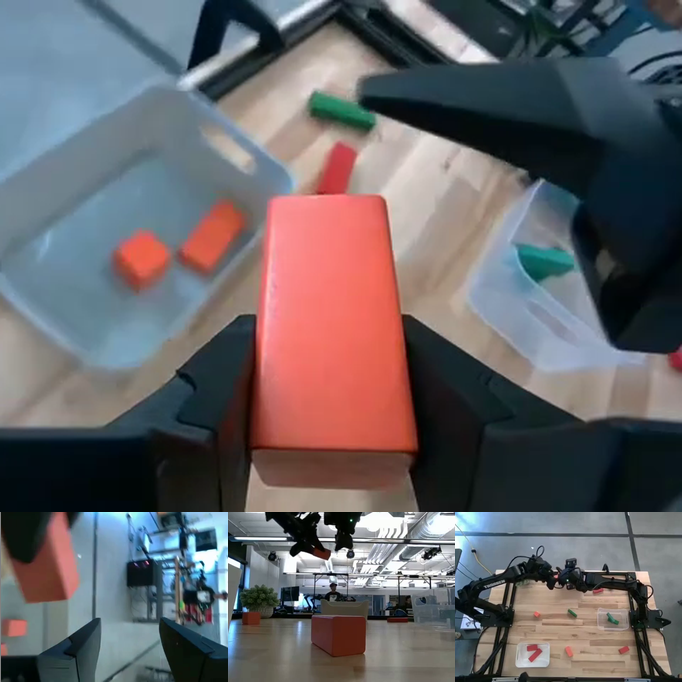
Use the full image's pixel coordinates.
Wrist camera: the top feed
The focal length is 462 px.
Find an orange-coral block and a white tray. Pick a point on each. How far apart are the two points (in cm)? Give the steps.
Orange-coral block: pixel (328, 320), depth: about 9.5 cm
White tray: pixel (35, 227), depth: about 33.3 cm
Offset in the image plane: about 19.2 cm
Depth offset = 33.3 - 9.5 = 23.8 cm
Distance = sqrt(offset in the image plane^2 + depth offset^2) = sqrt(19.2^2 + 23.8^2) = 30.6 cm
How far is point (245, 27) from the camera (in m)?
0.526
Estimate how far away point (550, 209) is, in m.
0.541
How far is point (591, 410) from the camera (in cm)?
44.5
